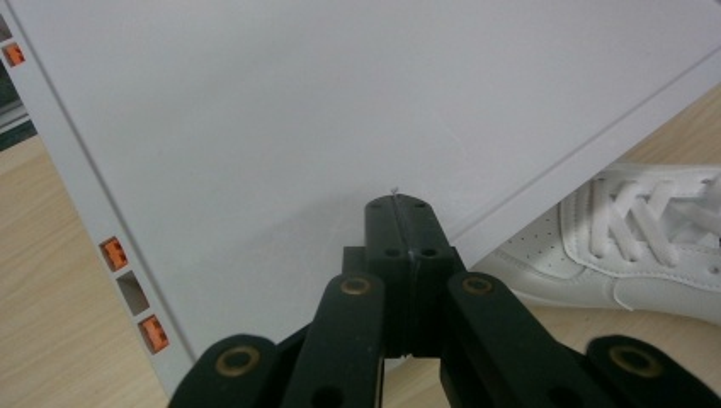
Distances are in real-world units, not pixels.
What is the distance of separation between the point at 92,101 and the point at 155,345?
8.9cm

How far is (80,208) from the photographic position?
116 millimetres

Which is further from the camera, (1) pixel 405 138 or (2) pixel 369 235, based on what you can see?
(1) pixel 405 138

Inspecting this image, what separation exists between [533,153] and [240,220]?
0.103 m

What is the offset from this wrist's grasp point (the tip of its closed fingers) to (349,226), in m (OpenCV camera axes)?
(-0.013, 0.000, 0.008)

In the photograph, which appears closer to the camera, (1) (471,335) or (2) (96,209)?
(1) (471,335)

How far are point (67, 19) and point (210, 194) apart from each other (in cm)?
9.3

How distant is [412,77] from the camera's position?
0.140 meters

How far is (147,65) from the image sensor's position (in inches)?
5.38

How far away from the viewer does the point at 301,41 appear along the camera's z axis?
14.4 centimetres

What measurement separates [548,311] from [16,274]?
1.273 feet

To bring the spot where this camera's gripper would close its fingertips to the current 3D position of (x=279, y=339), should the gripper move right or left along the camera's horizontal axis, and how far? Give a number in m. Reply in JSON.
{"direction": "left", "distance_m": 0.034}

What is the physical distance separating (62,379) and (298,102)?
0.261 m

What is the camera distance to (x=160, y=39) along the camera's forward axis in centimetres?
14.0

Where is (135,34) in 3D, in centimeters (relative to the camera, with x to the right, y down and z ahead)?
(-8.7, -6.5, 14.0)

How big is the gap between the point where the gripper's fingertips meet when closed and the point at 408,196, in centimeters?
1.5

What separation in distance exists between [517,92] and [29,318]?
33.7 centimetres

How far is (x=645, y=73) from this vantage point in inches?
5.46

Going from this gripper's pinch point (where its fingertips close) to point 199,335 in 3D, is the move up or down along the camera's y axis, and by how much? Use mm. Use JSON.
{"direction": "down", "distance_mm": 31}

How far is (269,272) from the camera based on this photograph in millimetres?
116

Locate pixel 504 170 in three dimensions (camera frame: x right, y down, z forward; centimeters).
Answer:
(4.9, -1.2, 12.7)

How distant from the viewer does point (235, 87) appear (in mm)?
136

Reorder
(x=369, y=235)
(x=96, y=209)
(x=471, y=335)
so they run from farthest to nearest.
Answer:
(x=96, y=209) → (x=369, y=235) → (x=471, y=335)

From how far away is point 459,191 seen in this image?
4.93 inches

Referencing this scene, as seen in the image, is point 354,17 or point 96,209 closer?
point 96,209

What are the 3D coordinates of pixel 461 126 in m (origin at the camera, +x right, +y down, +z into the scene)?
(0.036, -0.028, 0.133)

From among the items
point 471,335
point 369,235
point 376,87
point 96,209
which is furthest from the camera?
point 376,87
